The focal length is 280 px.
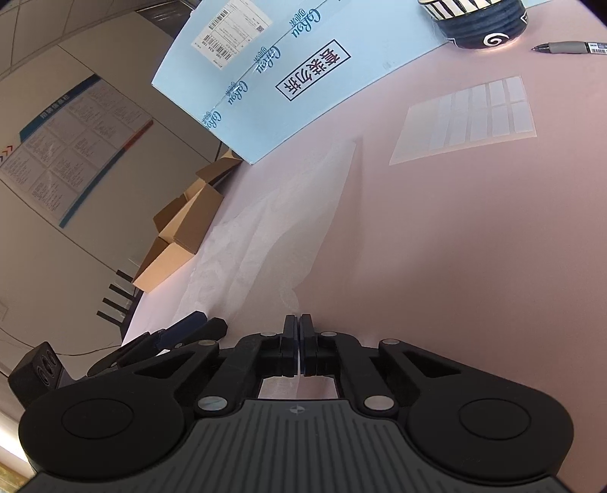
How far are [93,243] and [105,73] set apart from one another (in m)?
1.536

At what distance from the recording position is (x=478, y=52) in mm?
194

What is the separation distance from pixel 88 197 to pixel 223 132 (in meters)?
1.529

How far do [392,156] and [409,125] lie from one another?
0.041 m

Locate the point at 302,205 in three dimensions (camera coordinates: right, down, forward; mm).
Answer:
(8, -48, 281)

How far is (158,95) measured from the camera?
202.6cm

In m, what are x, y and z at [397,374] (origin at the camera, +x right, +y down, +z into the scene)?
(0.029, 0.034, 0.071)

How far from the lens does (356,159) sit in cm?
25.5

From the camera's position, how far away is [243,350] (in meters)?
0.087

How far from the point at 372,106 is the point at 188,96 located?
0.346m

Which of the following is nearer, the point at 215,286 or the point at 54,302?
the point at 215,286

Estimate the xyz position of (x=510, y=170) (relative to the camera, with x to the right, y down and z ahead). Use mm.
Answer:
(120, -46, 119)

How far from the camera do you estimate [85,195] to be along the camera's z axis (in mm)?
1444

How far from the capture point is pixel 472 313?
0.103 metres

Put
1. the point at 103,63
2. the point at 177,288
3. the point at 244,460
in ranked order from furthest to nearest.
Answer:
the point at 103,63
the point at 177,288
the point at 244,460

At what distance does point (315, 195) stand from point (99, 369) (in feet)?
0.956

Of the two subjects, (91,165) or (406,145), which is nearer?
(406,145)

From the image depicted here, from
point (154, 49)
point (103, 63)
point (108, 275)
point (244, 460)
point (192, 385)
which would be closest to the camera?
point (244, 460)

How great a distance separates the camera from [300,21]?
0.299 metres

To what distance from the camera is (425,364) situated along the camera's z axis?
7.4 centimetres

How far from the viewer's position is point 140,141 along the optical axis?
1821mm

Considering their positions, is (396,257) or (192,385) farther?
(396,257)

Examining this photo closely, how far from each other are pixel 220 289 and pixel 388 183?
0.212m
